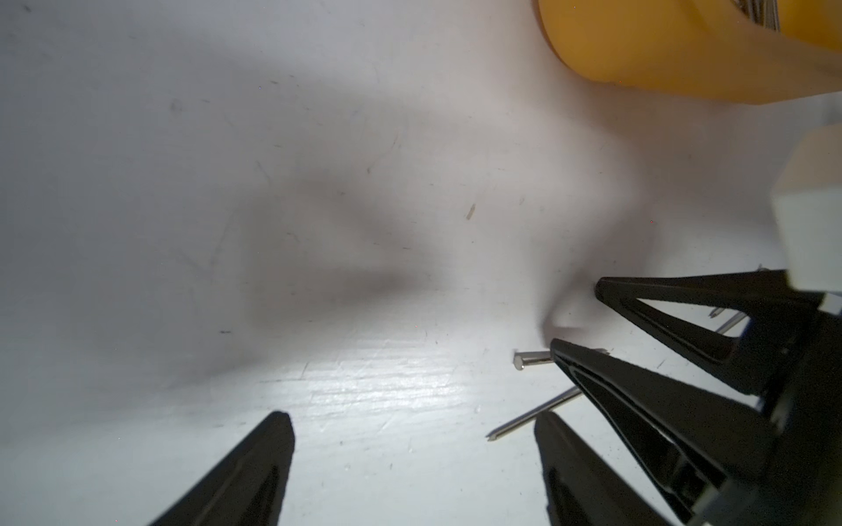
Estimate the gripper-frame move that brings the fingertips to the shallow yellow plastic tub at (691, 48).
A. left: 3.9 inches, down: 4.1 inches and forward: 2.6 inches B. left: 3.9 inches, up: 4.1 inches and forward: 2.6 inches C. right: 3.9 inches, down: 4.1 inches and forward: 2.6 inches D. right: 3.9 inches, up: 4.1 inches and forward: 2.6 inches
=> D.
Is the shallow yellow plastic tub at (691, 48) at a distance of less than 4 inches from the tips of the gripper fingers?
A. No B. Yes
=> A.
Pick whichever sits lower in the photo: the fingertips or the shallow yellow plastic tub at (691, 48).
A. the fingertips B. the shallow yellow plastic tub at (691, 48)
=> A.
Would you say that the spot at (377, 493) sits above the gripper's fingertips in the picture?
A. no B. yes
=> A.
